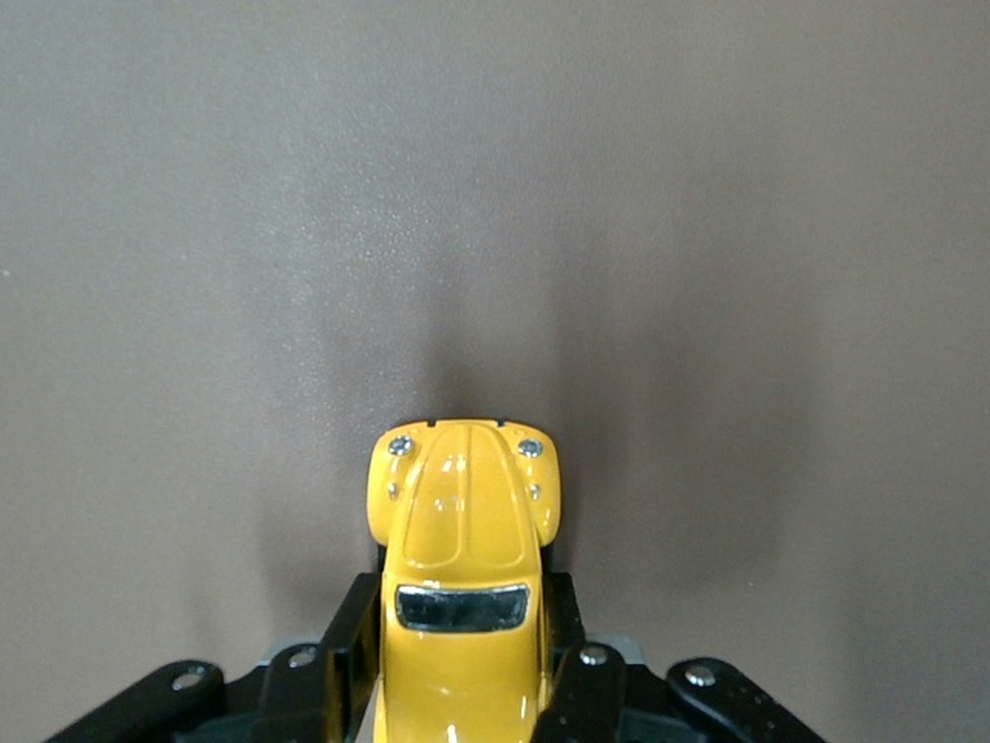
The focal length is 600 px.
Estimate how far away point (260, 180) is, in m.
0.153
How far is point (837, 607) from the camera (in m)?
0.168
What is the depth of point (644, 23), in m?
0.151
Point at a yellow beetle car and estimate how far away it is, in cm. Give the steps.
Pixel: (461, 491)
Edge pixels: (382, 581), (540, 581)
Size in pixels = 540 - 382 = 158 px
True size ≈ 3.6 cm
Distance = focal length × true size / size in pixels = 600 × 3.6 / 158 = 13.7 cm
